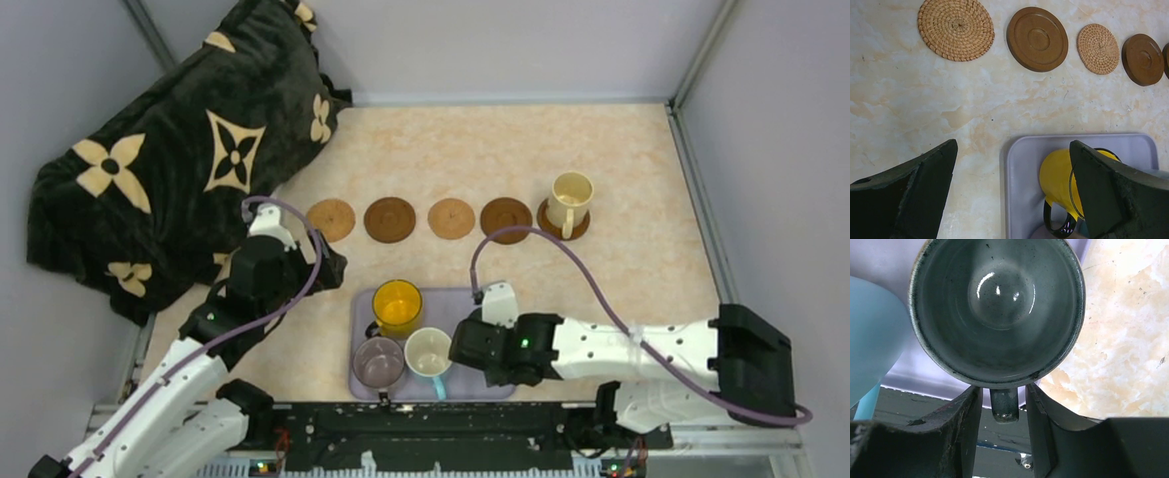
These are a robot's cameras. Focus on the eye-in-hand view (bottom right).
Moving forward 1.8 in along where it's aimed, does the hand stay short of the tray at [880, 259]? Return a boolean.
True
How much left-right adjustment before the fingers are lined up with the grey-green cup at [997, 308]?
About 0.2 in left, I think.
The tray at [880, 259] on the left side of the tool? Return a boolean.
True
